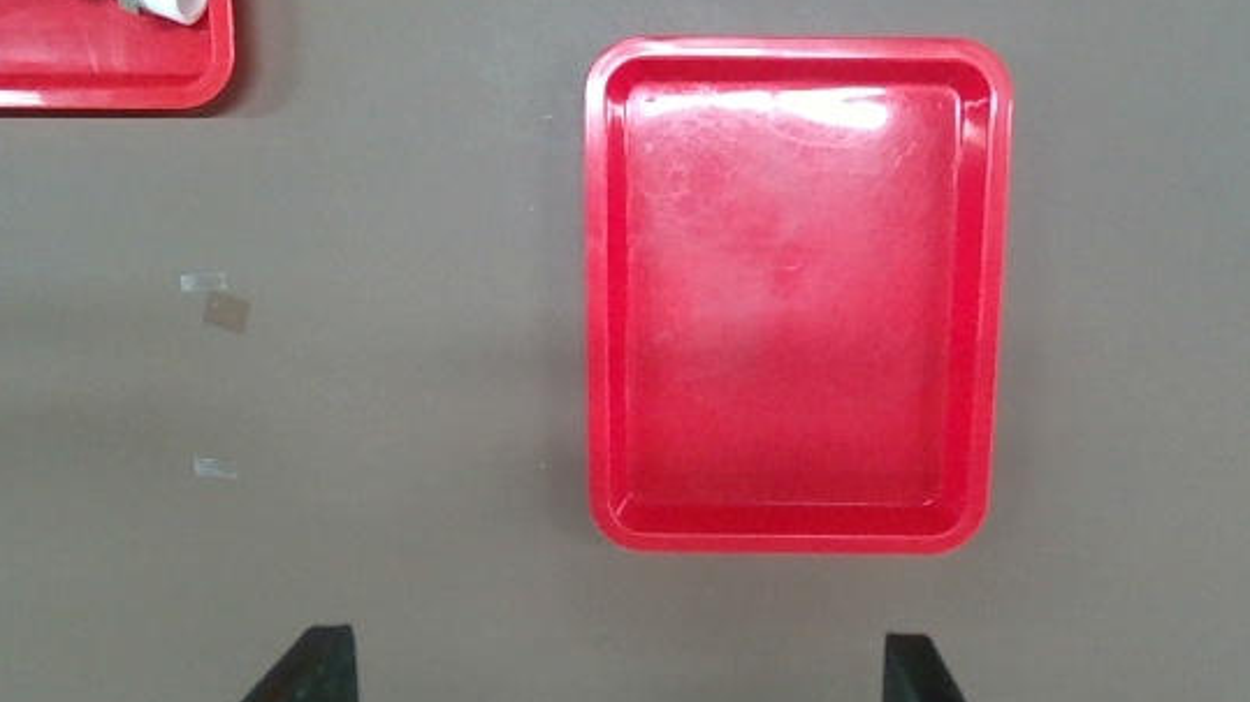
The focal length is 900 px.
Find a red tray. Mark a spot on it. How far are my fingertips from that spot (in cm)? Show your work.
Where the fingertips would meet: pixel (628, 652), depth ≈ 16.4 cm
Red tray: pixel (798, 195), depth ≈ 58.7 cm
Forward = object depth - fingertip depth = 58.7 - 16.4 = 42.3 cm
Right of the fingertips ≈ 8.3 cm
Down from the fingertips ≈ -14.5 cm
Straight-line distance = √(forward² + right² + down²) = √(42.3² + 8.3² + (-14.5)²) = 45.5 cm
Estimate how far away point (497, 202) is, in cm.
59.2
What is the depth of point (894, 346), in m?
0.602
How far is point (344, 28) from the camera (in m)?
0.575
